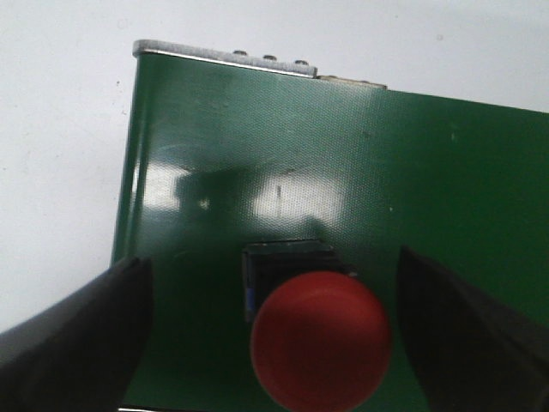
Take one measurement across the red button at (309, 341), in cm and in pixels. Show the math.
Physical size ≈ 3.6 cm
Endpoints: (251, 341), (389, 341)
Apparent size = 389 − 251 = 138 px
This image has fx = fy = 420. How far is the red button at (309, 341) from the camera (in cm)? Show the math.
Depth = focal length × physical size / apparent size = 420 × 3.6 / 138 = 11.0 cm
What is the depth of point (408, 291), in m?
0.11
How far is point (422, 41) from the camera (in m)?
0.26
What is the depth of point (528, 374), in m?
0.07
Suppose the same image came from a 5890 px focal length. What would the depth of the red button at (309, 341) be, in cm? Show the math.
Depth = focal length × physical size / apparent size = 5890 × 3.6 / 138 = 153.7 cm
